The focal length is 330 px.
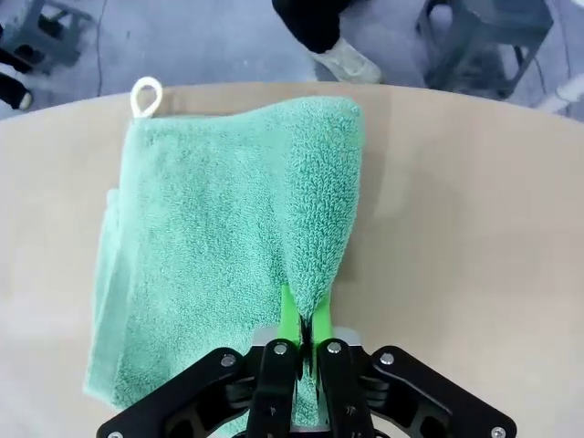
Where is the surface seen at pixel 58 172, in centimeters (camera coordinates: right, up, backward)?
(-20.3, 4.7, -23.1)

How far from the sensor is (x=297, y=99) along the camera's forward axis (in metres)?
0.139

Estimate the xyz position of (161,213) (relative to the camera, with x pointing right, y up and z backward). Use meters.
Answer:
(-0.072, 0.007, -0.170)

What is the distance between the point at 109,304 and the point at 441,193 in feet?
0.665

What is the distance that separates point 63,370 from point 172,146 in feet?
0.803

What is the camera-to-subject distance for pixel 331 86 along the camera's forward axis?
7.23 inches

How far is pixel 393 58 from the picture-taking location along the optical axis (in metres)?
1.020

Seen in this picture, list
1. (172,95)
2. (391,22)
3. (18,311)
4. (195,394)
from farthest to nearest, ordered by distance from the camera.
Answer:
(391,22), (18,311), (172,95), (195,394)

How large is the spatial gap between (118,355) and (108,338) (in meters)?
0.011

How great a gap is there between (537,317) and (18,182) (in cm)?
44.8

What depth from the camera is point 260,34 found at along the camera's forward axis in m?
1.117

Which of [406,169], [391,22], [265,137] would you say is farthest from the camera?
[391,22]

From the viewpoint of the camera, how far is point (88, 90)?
1302 mm

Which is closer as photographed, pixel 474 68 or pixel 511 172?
pixel 511 172

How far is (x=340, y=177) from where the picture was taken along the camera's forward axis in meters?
0.133

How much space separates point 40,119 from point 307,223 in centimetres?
29.1

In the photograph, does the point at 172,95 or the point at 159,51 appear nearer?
the point at 172,95

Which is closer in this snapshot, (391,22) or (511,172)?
(511,172)

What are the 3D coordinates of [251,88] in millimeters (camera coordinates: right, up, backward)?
(-27, 87, -194)

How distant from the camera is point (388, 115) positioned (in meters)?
0.178

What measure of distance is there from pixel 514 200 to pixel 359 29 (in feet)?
3.725

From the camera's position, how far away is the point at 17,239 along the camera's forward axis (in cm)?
24.6

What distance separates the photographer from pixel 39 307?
0.787 ft
